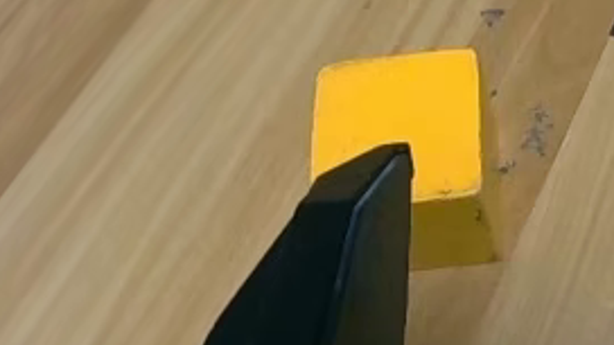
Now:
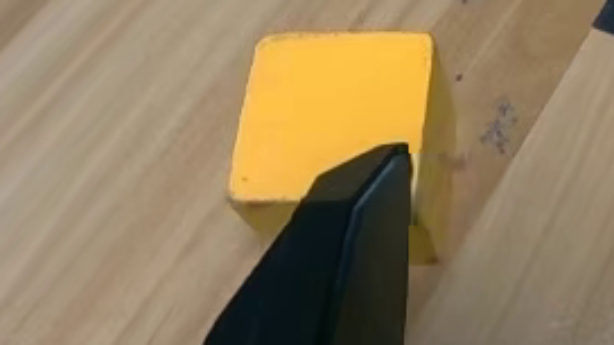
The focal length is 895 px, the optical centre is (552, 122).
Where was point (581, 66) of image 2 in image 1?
[604, 71]
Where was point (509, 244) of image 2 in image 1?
[560, 238]
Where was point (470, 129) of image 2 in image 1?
[511, 138]
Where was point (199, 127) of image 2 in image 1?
[258, 164]
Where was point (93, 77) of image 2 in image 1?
[152, 130]
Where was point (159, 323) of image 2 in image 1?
out of view
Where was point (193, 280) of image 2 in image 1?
hidden
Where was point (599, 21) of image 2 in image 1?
out of view
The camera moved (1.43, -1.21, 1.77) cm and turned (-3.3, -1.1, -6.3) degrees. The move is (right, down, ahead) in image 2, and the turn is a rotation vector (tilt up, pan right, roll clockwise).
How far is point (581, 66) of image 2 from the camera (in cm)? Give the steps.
Match in image 1: (604, 71)
Lens distortion: small
Corrected for the turn = (604, 71) rotated by (3.3, 1.1, 6.3) degrees = (630, 26)
Shift in x = 630 - 581 = 49 px
Pixels from centre = 630 - 552 = 78 px
Depth = (focal length * move right - pixels from centre * move ahead) / shift = (895 * 1.43 - 78 * 1.77) / 49 = (1279.85 - 138.06) / 49 = 1141.79 / 49 = 23.3 cm
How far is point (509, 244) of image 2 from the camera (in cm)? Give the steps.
Match in image 1: (560, 238)
Lens distortion: small
Corrected for the turn = (560, 238) rotated by (3.3, 1.1, 6.3) degrees = (567, 187)
Shift in x = 567 - 509 = 58 px
Pixels from centre = 567 - 552 = 15 px
Depth = (focal length * move right - pixels from centre * move ahead) / shift = (895 * 1.43 - 15 * 1.77) / 58 = (1279.85 - 26.55) / 58 = 1253.3 / 58 = 21.6 cm
